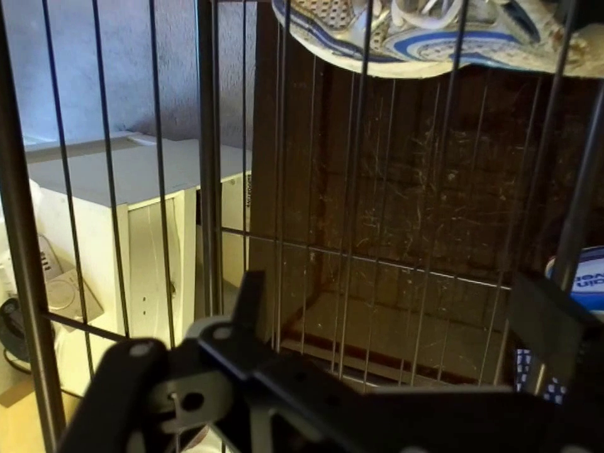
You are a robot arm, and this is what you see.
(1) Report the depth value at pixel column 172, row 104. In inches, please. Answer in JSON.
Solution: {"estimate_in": 58.7}
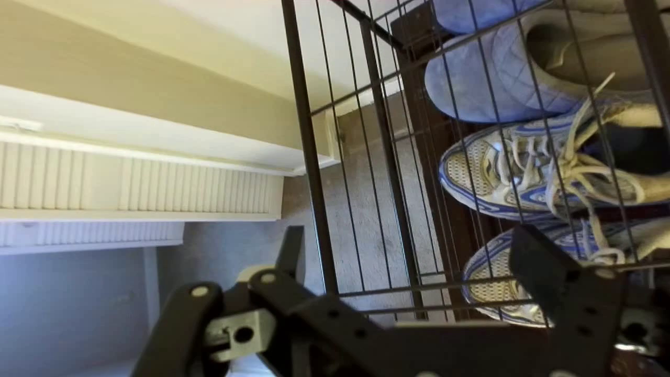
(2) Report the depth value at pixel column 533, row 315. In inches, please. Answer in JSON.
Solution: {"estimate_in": 15.2}
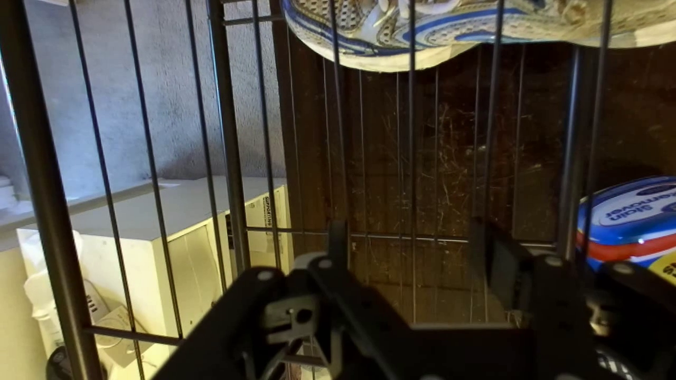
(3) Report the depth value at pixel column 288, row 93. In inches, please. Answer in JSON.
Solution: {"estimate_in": 18.9}
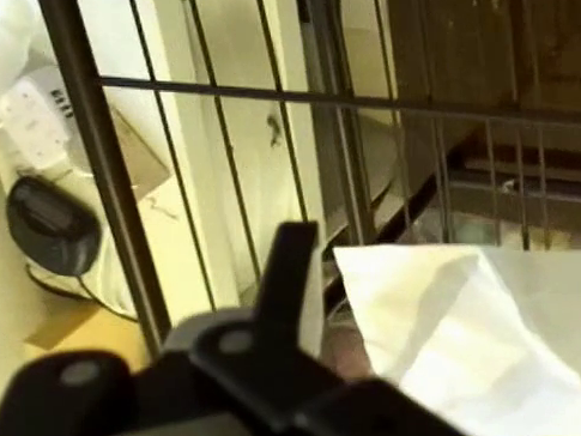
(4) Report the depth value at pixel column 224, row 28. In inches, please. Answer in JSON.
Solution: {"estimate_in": 40.3}
